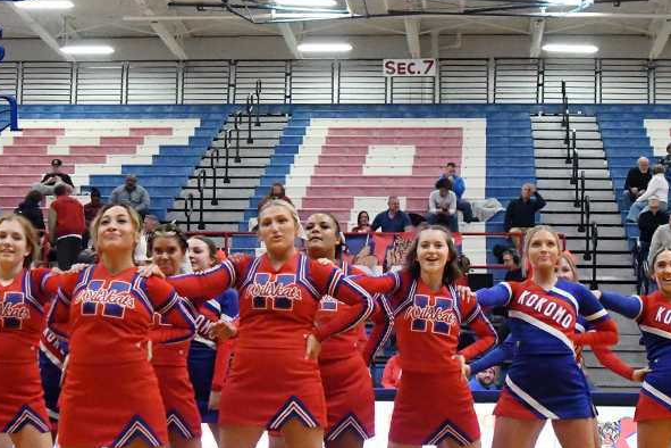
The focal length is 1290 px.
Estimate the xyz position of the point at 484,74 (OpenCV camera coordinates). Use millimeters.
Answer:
(3368, -3382, 29527)

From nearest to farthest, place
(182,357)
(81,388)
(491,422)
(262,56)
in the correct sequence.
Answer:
(81,388) → (182,357) → (491,422) → (262,56)

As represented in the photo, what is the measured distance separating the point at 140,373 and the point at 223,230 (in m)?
14.8

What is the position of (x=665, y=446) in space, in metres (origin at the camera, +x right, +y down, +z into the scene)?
(1.90, 1.28, 7.45)

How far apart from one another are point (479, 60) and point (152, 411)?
2437 cm

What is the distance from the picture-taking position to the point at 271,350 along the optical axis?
245 inches

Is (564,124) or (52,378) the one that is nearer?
(52,378)

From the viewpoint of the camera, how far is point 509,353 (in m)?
8.79

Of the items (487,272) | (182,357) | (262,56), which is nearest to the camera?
(182,357)

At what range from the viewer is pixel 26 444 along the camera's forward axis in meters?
6.34

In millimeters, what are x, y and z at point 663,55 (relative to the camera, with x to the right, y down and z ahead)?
(7389, -3792, 29534)

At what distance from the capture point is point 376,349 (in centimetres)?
731

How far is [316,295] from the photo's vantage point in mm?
6321

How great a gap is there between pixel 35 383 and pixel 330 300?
60.7 inches

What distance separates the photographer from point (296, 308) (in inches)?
246

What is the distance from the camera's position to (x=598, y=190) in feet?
71.8

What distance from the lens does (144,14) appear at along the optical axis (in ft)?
89.3

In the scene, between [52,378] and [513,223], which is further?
[513,223]

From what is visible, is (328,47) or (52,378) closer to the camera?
(52,378)

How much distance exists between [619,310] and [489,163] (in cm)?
1651

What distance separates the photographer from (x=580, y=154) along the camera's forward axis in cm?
2412

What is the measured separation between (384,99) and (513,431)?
22.7 m

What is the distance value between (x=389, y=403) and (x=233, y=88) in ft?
58.8
